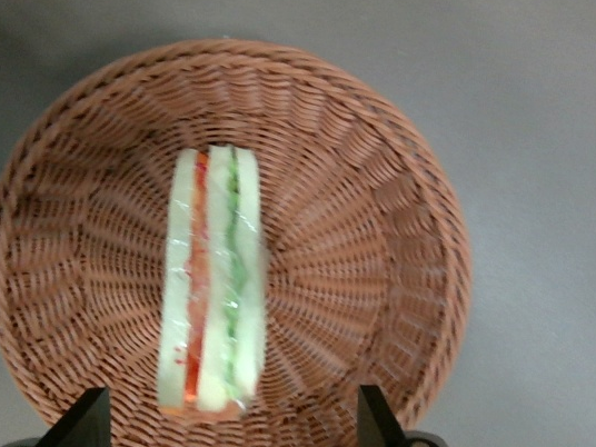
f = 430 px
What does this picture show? A sandwich in clear plastic wrap lies in a round, brown woven basket on a plain grey surface, with dark gripper fingers at the bottom edge.
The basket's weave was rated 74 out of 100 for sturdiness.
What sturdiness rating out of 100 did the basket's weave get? It was rated 74 out of 100.
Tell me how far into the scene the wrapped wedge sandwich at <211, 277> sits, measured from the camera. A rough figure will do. 23 cm.
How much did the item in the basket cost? Can't tell from the photo.
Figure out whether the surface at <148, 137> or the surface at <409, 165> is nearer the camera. The surface at <409, 165>.
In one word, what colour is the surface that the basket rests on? Grey
